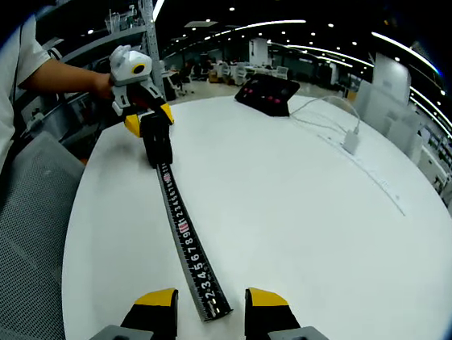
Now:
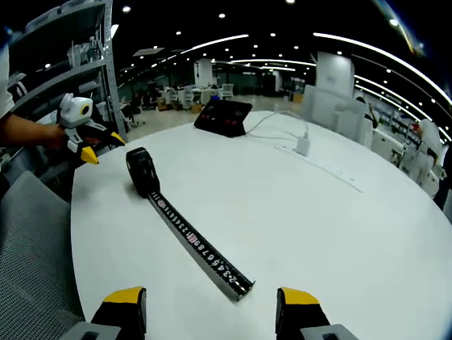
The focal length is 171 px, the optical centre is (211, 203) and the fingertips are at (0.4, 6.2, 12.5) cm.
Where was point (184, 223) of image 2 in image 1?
[181, 205]
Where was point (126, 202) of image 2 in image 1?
[135, 170]
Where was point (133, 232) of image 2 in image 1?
[129, 205]
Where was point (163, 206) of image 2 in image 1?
[168, 181]
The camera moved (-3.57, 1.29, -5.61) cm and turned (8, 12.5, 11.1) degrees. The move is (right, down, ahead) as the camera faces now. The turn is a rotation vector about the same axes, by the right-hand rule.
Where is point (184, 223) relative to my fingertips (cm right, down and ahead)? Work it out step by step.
Match in image 1: (181, 205)
Lens distortion: small
Corrected for the turn = (181, 205) rotated by (-8, -12.5, -11.1) degrees = (143, 240)
Shift in x = 143 - 184 = -41 px
Pixels from centre = 143 - 211 = -68 px
Depth = (focal length * move right - pixels from centre * move ahead) / shift = (171 * (-3.57) - (-68) * (-5.61)) / (-41) = (-610.47 - 381.48) / (-41) = -991.95 / (-41) = 24.2 cm
Right of the camera = (x - centre x) * depth / focal length = (184 - 211) * 24.2 / 171 = -3.8 cm
Down from the camera = (y - centre y) * depth / focal length = (223 - 203) * 24.2 / 171 = 2.8 cm
Offset = (right, down, depth) - fingertips = (-3.8, 2.8, 24.2) - (0.4, 6.2, 12.5) = (-4.2, -3.4, 11.7) cm
Would closing now pinch that exact spot? no
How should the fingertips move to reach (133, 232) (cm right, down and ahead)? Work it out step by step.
Match in image 1: (129, 205)
Lens distortion: small
Corrected for the turn = (129, 205) rotated by (-8, -12.5, -11.1) degrees = (80, 254)
Shift in x = 80 - 133 = -53 px
Pixels from centre = 80 - 211 = -131 px
Depth = (focal length * move right - pixels from centre * move ahead) / shift = (171 * (-3.57) - (-131) * (-5.61)) / (-53) = (-610.47 - 734.91) / (-53) = -1345.38 / (-53) = 25.4 cm
Right of the camera ~ -12.8 cm
Down from the camera ~ 4.6 cm
Offset = (right, down, depth) - fingertips = (-12.8, 4.6, 25.4) - (0.4, 6.2, 12.5) = (-13.2, -1.6, 12.9) cm
Would closing now pinch that exact spot? no
